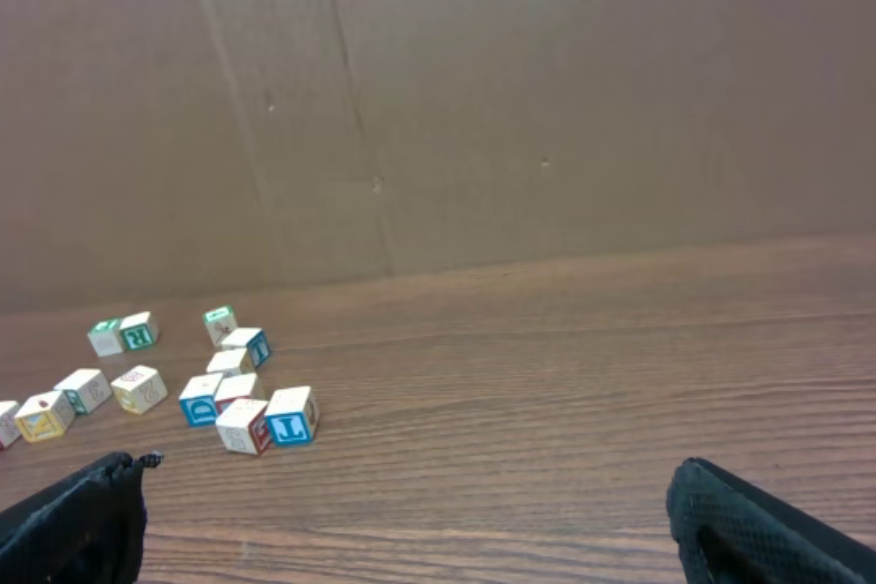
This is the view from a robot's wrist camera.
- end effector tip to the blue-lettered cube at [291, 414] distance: 310 mm
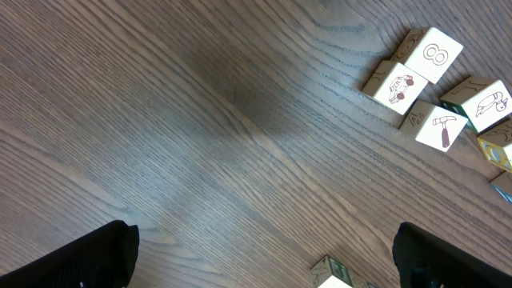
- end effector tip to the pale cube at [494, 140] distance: 241 mm
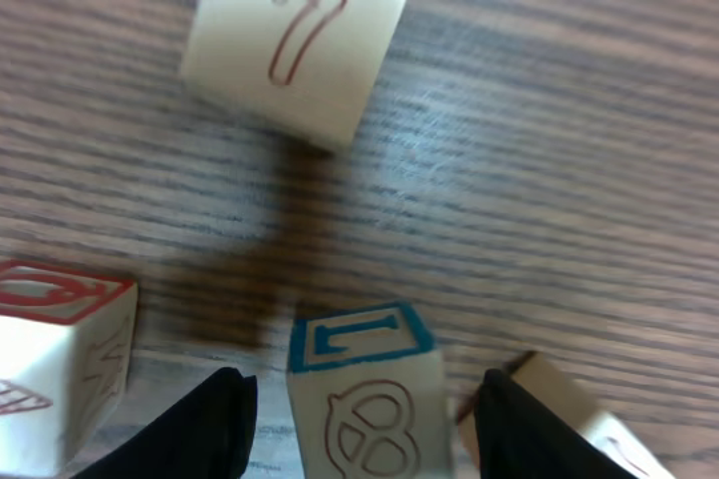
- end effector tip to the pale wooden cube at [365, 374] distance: 18 mm
